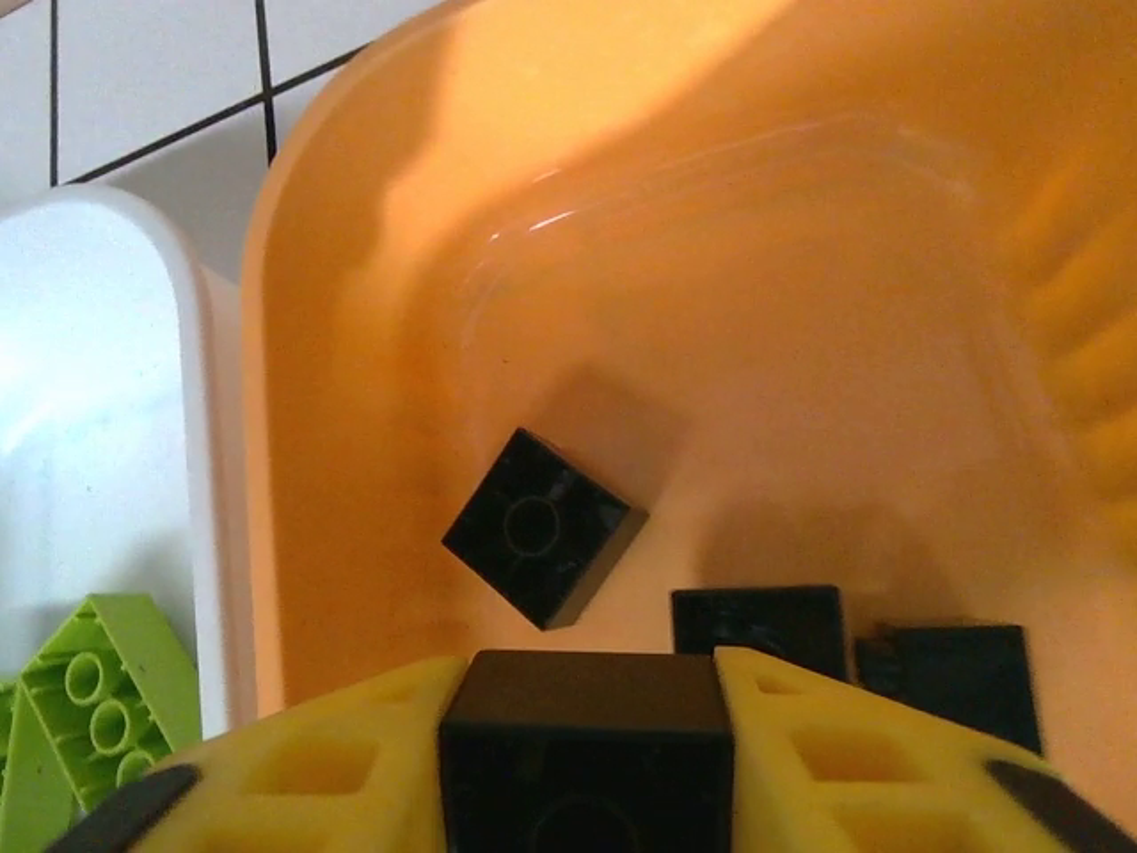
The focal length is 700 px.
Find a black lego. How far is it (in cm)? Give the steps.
Position in the image: (587, 729)
Endpoints: (439, 751), (732, 751)
Span in the image = 732 - 439 = 293 px
Actual span ~ 2.9 cm
Distance from the camera = focal length * actual span / span in the image = 700 * 2.9 / 293 = 6.9 cm
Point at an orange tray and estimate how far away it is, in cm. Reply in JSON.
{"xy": [356, 267], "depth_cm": 15.8}
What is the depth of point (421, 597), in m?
0.160
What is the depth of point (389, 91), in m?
0.140
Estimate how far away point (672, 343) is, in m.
0.172
